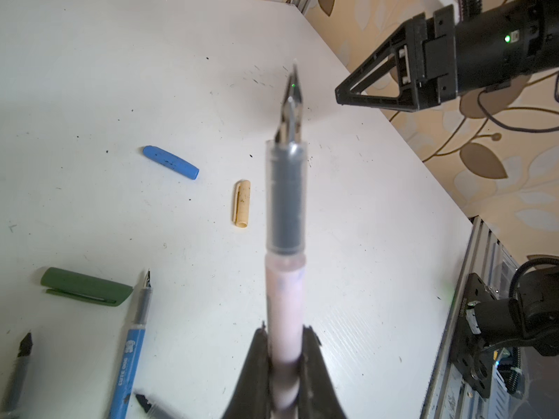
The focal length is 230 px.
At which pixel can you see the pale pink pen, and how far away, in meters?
(284, 290), 0.065 meters

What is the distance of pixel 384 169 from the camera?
0.47 meters

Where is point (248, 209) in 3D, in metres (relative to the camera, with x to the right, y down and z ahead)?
(-0.037, 0.000, 0.282)

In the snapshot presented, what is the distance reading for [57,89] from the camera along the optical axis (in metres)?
0.25

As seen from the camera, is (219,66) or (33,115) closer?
(33,115)

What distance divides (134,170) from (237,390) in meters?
0.25

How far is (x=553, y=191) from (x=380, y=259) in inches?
18.09

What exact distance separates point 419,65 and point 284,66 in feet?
1.10

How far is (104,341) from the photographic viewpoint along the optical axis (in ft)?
0.60

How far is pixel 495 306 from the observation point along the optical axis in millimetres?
347

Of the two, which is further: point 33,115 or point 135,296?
point 33,115

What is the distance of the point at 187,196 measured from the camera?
0.860 feet

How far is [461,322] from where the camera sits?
365 millimetres

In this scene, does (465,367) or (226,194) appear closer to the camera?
(226,194)

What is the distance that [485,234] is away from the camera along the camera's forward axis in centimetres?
55.6

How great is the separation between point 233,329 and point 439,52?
28.6 centimetres

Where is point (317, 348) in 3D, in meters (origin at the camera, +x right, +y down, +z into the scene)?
(0.013, 0.045, 0.080)

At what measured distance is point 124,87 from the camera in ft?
0.94
